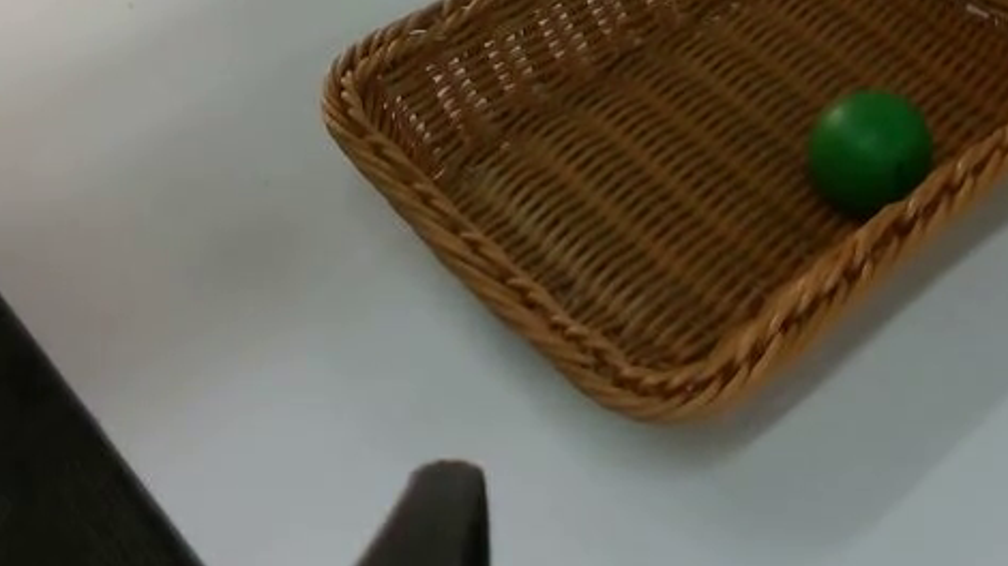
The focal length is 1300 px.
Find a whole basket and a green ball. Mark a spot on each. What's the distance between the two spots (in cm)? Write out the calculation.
Whole basket: pixel (762, 88), depth ~ 53.8 cm
Green ball: pixel (869, 149), depth ~ 46.3 cm
Gap in the image plane ~ 3.7 cm
Depth gap = 53.8 - 46.3 = 7.5 cm
Total distance = sqrt(gap in the image plane**2 + depth gap**2) = sqrt(3.7**2 + 7.5**2) = 8.4 cm
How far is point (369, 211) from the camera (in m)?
0.510
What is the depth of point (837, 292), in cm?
41.2
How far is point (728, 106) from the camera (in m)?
0.532
